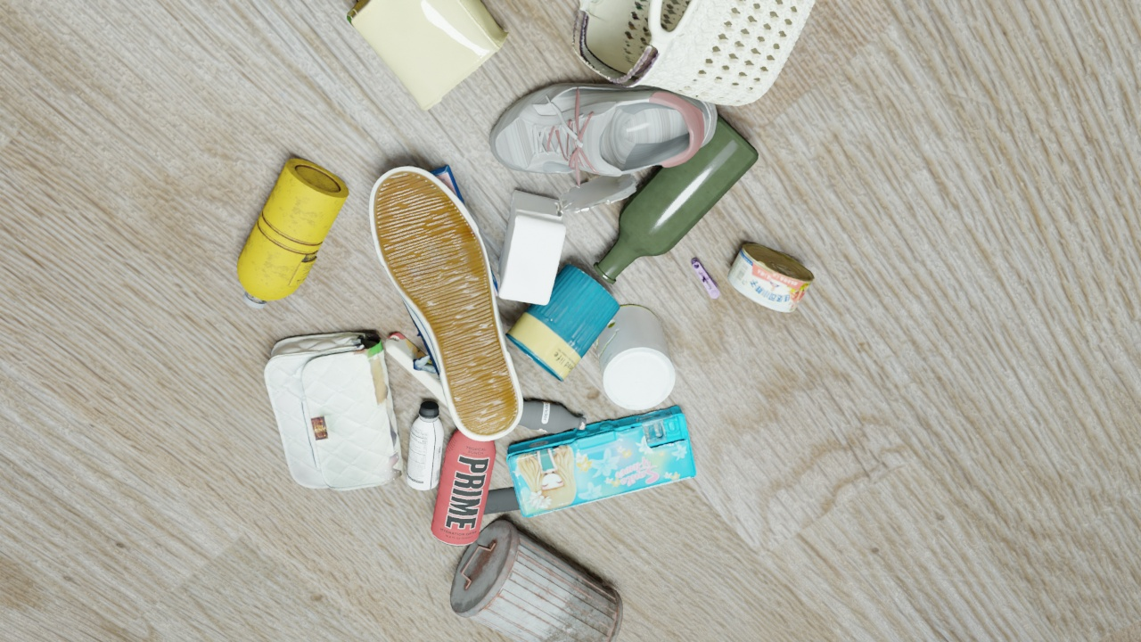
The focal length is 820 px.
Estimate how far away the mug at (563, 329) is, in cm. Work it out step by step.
Edge pixels: (597, 279), (532, 359)
Actual span ≈ 11.6 cm
Apparent span = √((597 − 532)² + (359 − 279)²) = 103 px
Depth = focal length × actual span ÷ apparent span = 820 × 11.6 ÷ 103 = 92.3 cm
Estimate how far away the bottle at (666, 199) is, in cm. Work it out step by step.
Edge pixels: (739, 133), (601, 275)
Actual span ≈ 21.1 cm
Apparent span = √((739 − 601)² + (275 − 133)²) = 198 px
Depth = focal length × actual span ÷ apparent span = 820 × 21.1 ÷ 198 = 87.4 cm
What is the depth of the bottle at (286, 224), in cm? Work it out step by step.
Edge pixels: (322, 167), (253, 307)
Actual span ≈ 16.6 cm
Apparent span = √((322 − 253)² + (307 − 167)²) = 156 px
Depth = focal length × actual span ÷ apparent span = 820 × 16.6 ÷ 156 = 87.3 cm
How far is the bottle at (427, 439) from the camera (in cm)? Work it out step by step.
Edge pixels: (430, 399), (421, 490)
Actual span ≈ 11.3 cm
Apparent span = √((430 − 421)² + (490 − 399)²) = 91 px
Depth = focal length × actual span ÷ apparent span = 820 × 11.3 ÷ 91 = 101.8 cm
